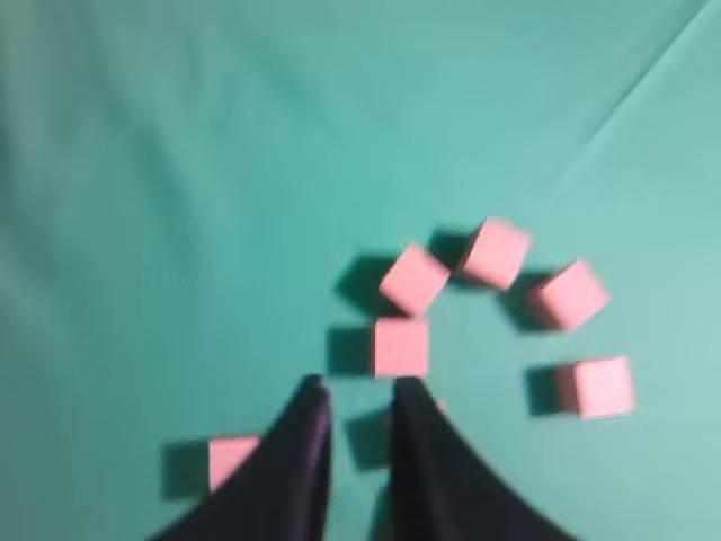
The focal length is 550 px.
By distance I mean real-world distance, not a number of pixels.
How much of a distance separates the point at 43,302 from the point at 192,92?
0.486 feet

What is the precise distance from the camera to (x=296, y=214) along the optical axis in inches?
13.19

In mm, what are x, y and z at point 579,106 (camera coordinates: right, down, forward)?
(143, -95, 368)

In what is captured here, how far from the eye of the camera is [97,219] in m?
0.323

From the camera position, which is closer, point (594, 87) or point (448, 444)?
point (448, 444)

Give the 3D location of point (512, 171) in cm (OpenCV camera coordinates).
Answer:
(9.6, -5.0, 35.6)

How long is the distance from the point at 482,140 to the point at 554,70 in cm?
7.2

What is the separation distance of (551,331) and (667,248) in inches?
3.84

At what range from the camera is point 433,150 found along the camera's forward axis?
0.352 metres

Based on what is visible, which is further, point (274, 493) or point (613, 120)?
point (613, 120)

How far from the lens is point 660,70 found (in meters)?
0.383

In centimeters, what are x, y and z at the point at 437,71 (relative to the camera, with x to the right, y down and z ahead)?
(4.8, -11.6, 35.9)

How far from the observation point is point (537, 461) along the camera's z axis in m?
0.336

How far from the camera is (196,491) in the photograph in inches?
12.23

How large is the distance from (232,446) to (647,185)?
0.998ft

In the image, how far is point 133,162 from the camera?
0.329 m

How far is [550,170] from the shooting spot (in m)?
0.359

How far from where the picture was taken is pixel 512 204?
35.3cm

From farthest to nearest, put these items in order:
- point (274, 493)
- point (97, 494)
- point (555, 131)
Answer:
1. point (555, 131)
2. point (97, 494)
3. point (274, 493)

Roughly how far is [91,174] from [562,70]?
0.305m

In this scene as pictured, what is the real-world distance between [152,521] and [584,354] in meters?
0.270

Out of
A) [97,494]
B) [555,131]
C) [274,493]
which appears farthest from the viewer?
[555,131]
